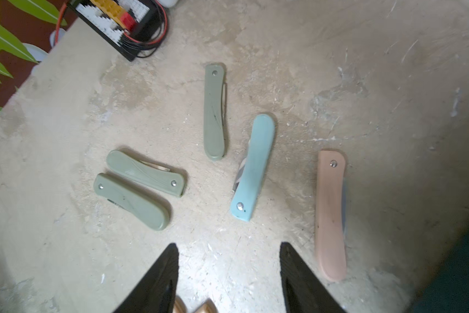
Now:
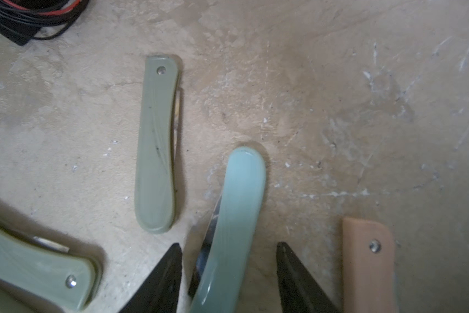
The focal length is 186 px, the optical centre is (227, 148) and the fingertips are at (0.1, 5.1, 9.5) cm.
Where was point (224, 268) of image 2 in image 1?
[251, 173]
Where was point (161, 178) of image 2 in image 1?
[217, 131]
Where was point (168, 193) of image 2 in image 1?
[221, 139]
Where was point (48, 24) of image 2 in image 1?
[148, 48]
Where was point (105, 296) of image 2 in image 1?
[189, 193]
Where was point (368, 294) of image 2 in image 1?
[328, 188]
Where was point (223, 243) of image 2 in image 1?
[251, 163]
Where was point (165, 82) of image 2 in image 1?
[217, 79]
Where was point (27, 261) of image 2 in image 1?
[151, 173]
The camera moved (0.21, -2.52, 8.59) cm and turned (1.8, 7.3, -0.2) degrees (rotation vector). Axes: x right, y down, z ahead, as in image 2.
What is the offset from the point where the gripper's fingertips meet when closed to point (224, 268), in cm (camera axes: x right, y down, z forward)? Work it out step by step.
Same point in image 1: (251, 173)
Lens distortion: small
Corrected for the turn = (251, 173) rotated by (-1.8, -7.3, 0.2) degrees = (227, 179)
Shift in y = 179 - 268 = -89 px
Pixels from centre = 179 - 148 = 31 px
Depth = (focal length * move down - pixels from centre * move ahead) / shift = (186 * (-2.52) - 31 * 8.59) / (-89) = (-468.72 - 266.29) / (-89) = -735.01 / (-89) = 8.3 cm
Right of the camera ≈ -0.1 cm
Down from the camera ≈ 4.9 cm
From the fingertips = (right, down, depth) - fingertips = (-0.1, 4.9, 8.3) - (0.1, 5.1, 9.5) = (-0.2, -0.2, -1.2) cm
Between the fingers? yes
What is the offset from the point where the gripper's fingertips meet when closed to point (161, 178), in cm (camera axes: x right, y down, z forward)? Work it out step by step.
Same point in image 1: (217, 131)
Lens distortion: small, but non-square pixels can throw off triangulation
Estimated depth ≈ 10.1 cm
Right of the camera = (x - centre x) * depth / focal length = (161 - 227) * 10.1 / 186 = -3.6 cm
Down from the camera = (y - centre y) * depth / focal length = (178 - 148) * 10.1 / 186 = 1.6 cm
From the fingertips = (right, down, depth) - fingertips = (-3.6, 1.6, 10.1) - (0.1, 5.1, 9.5) = (-3.7, -3.5, 0.6) cm
Between the fingers? no
